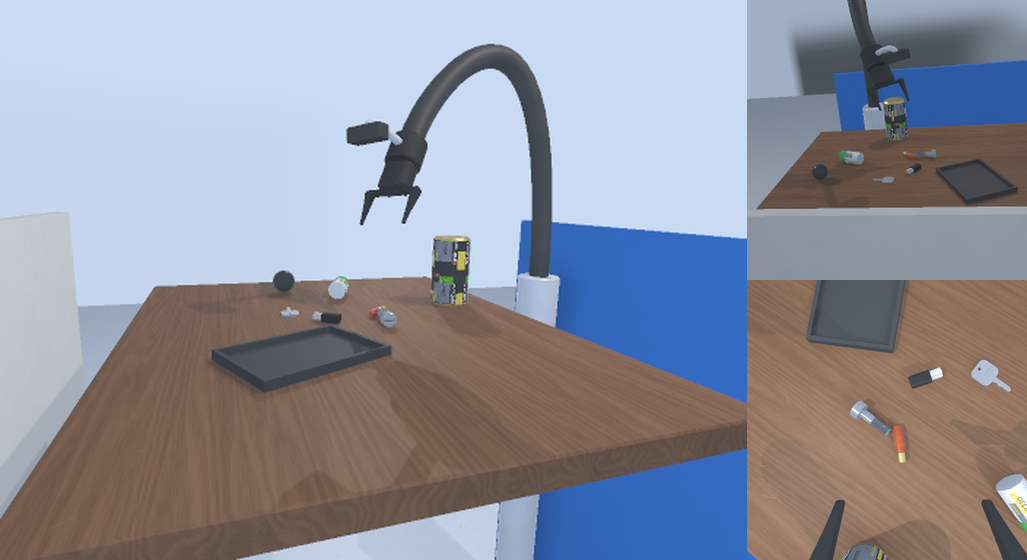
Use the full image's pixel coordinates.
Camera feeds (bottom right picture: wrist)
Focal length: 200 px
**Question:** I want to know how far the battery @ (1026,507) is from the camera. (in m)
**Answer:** I'd estimate 0.213 m.

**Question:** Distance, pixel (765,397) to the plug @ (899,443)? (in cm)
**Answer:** I'd say 20.3 cm.

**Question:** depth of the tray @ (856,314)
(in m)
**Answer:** Around 0.282 m.

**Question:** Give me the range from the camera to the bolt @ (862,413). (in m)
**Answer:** Roughly 0.257 m.

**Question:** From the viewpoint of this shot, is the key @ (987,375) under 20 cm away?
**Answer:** nope

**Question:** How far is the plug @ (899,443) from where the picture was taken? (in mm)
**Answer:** The camera is 254 mm from the plug @ (899,443).

